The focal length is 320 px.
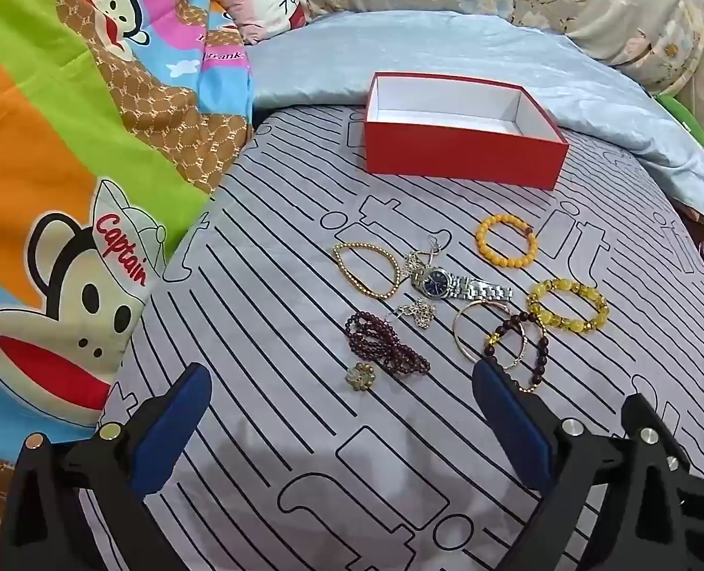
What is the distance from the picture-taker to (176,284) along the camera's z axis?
0.266 m

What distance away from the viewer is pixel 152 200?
0.937 feet

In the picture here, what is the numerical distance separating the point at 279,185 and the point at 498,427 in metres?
0.319

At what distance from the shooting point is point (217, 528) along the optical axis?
0.149 m

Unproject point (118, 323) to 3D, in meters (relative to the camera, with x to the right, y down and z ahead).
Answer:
(-0.207, 0.037, 0.228)

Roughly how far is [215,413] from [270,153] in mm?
322

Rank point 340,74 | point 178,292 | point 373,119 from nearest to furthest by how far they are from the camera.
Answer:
1. point 178,292
2. point 373,119
3. point 340,74

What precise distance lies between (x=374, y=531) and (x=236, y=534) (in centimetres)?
8.7

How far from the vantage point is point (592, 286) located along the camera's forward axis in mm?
238

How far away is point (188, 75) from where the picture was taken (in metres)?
0.392

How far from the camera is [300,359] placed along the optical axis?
22.2 cm

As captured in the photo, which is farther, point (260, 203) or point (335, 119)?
point (335, 119)

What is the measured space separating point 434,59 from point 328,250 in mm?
523

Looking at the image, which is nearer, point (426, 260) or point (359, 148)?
point (426, 260)

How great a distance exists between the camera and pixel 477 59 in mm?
527

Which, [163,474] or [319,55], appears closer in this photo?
[163,474]

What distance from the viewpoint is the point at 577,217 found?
287mm

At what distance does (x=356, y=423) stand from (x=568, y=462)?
0.157 meters

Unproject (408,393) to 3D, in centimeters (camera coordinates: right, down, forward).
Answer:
(3.9, 7.3, 20.5)

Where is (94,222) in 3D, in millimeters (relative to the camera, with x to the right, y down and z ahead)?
(-225, -52, 209)

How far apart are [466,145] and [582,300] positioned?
0.191m

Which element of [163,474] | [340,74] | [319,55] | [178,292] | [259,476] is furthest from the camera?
[319,55]

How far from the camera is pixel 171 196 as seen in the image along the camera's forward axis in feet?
1.067
